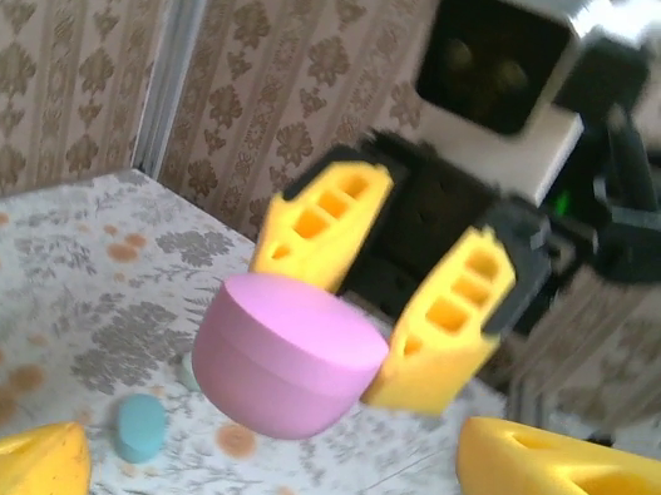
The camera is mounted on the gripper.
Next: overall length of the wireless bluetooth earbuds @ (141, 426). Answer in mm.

It measures roughly 59mm.

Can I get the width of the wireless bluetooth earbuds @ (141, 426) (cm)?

roughly 4.2cm

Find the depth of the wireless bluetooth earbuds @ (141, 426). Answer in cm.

Roughly 41.7cm.

